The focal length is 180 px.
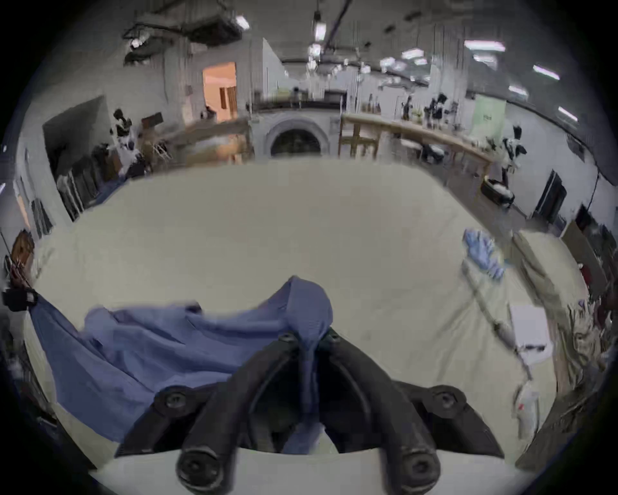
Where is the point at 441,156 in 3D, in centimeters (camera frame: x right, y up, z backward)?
(279.4, 193.5, -288.9)

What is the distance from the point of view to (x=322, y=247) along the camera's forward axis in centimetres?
35.2

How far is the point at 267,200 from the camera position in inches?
18.73

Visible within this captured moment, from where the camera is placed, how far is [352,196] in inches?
19.90

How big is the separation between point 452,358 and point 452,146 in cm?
159.3

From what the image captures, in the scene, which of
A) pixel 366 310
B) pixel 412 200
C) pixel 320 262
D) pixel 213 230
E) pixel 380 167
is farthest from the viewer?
pixel 380 167

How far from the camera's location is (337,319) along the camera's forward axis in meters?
0.25

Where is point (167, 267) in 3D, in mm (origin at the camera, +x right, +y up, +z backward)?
(-286, -41, -297)

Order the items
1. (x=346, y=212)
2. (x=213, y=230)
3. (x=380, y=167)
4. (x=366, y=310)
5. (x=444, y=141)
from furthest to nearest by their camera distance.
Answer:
(x=444, y=141) > (x=380, y=167) > (x=346, y=212) > (x=213, y=230) > (x=366, y=310)

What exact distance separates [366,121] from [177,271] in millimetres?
1266

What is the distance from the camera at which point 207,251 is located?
334mm

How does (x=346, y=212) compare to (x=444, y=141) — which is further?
(x=444, y=141)

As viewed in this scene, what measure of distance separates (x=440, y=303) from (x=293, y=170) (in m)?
0.61

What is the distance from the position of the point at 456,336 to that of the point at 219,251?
46.0cm

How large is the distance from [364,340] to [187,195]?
65.1 centimetres

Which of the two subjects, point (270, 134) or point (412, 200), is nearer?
point (412, 200)

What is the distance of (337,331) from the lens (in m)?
0.24

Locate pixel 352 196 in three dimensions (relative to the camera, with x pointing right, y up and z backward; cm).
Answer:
(12.5, 14.7, -50.5)

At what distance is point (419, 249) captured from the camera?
356mm

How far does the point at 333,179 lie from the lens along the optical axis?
592 millimetres

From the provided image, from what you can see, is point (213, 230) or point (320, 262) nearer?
point (320, 262)

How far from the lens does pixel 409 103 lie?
157.31 inches

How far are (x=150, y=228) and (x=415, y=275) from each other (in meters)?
0.66
